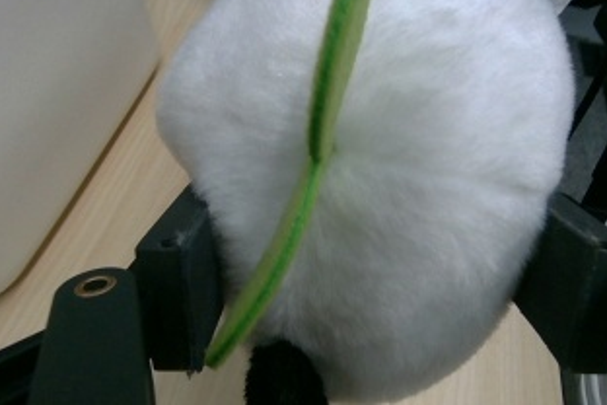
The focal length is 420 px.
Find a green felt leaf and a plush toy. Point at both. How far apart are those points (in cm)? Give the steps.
Green felt leaf: pixel (345, 12), depth ≈ 6.3 cm
Plush toy: pixel (411, 219), depth ≈ 7.3 cm
Gap across the image ≈ 3.4 cm
Depth gap = 7.3 - 6.3 = 1.0 cm
Straight-line distance = √(gap across the image² + depth gap²) = √(3.4² + 1.0²) = 3.5 cm
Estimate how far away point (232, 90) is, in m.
0.078
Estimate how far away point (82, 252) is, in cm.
26.8
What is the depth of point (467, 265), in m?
0.073
